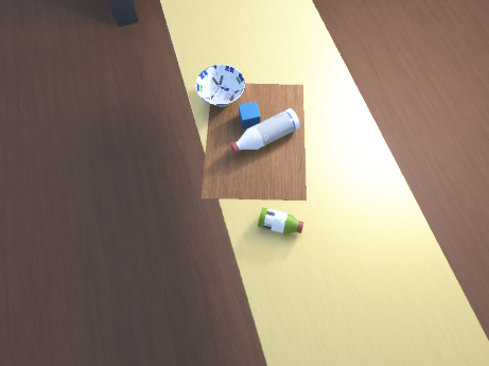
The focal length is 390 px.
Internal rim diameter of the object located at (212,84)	0.140 m
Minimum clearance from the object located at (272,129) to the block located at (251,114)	0.010 m
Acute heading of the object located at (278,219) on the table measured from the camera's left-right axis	16 deg
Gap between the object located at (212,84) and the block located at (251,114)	0.016 m
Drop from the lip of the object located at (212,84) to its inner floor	0.063 m
